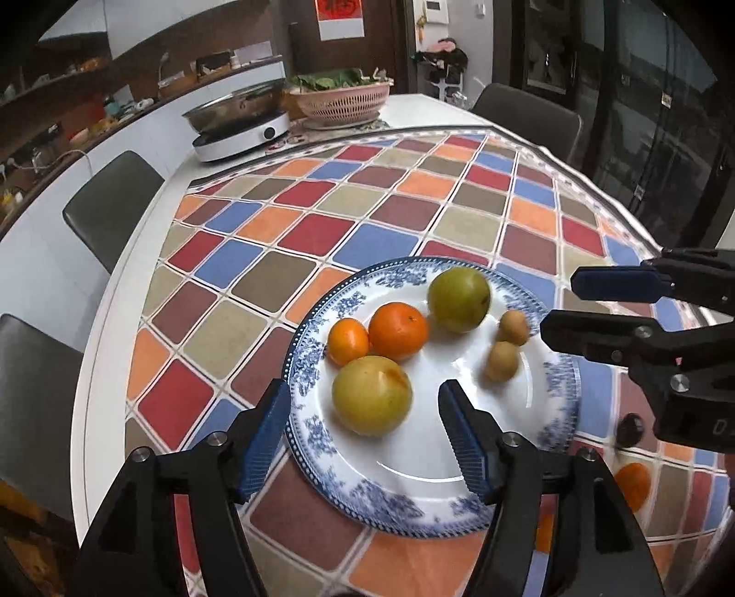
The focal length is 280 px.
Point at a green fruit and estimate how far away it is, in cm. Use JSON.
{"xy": [460, 291], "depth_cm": 18.4}
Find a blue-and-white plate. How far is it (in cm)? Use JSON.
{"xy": [399, 481], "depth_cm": 14.9}
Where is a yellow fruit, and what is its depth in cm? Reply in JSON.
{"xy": [504, 359], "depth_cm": 17.0}
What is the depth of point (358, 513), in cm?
13.3
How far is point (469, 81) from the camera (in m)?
1.390
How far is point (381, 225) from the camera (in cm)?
30.5
